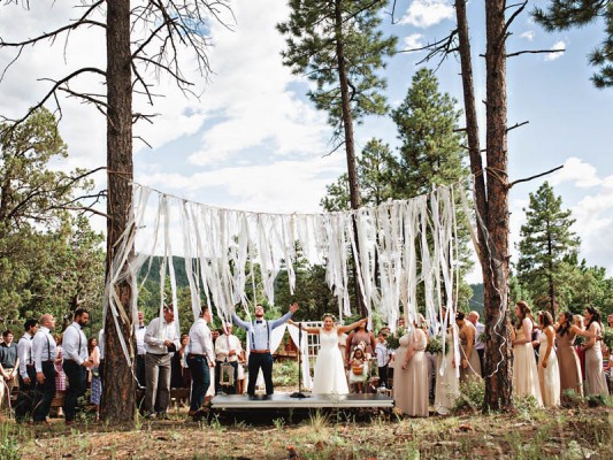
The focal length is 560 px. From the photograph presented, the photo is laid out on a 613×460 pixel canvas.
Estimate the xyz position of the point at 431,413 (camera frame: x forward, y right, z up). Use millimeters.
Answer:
(8397, 1875, -2745)

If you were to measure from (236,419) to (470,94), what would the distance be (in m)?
5.73

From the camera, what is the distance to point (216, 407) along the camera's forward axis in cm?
735

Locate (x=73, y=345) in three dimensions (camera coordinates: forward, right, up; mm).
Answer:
(7592, -3190, -1579)

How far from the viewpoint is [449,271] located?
24.6 ft

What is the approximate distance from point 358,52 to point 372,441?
12621mm

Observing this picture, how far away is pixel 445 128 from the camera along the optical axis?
28.1 metres

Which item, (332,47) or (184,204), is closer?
(184,204)

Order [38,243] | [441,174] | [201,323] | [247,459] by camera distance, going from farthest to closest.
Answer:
[441,174] → [38,243] → [201,323] → [247,459]

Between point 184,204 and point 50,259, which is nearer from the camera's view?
point 184,204

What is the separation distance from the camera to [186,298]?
4190 centimetres

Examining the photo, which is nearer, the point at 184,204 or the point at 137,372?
the point at 184,204

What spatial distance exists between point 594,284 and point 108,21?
160 feet

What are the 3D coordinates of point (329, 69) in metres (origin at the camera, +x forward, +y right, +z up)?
(16.59, 0.68, 4.76)

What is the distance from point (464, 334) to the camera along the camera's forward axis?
28.2 feet

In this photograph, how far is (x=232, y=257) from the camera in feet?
24.1

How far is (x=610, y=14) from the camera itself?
9.34 metres

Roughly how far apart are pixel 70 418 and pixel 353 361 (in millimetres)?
4967

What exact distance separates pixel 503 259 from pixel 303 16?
36.3 ft

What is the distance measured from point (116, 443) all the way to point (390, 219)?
444 cm

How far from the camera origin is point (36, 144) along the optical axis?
20.5 meters

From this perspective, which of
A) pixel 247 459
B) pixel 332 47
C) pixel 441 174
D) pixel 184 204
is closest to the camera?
pixel 247 459

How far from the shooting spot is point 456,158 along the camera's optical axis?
90.7ft
